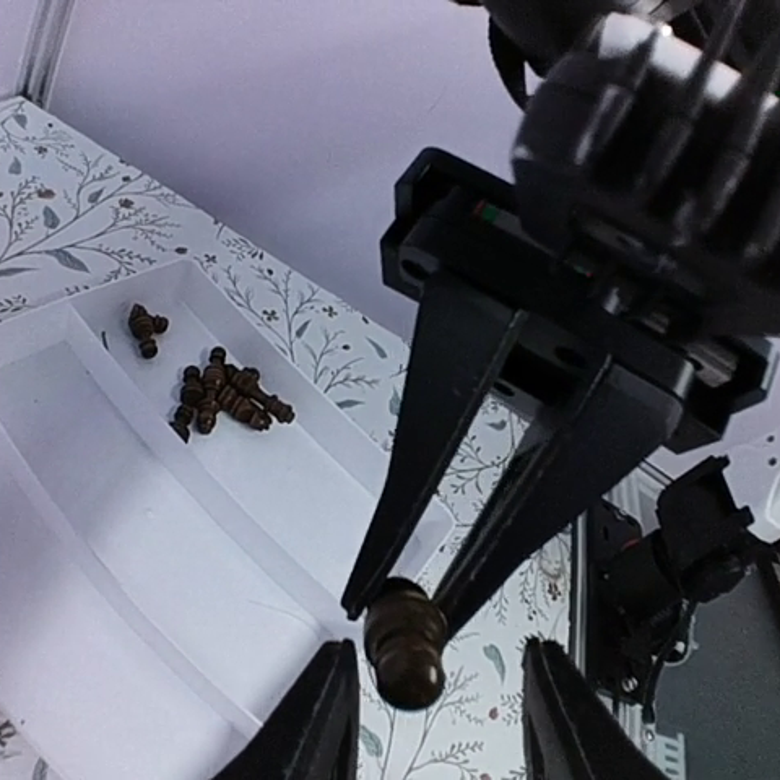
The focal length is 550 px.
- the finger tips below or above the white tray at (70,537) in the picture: below
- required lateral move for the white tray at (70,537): left
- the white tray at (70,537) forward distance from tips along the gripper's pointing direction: 10.1 cm
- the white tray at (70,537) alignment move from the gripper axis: 17.6 cm to the left, then 7.2 cm down
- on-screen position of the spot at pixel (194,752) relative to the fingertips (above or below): below
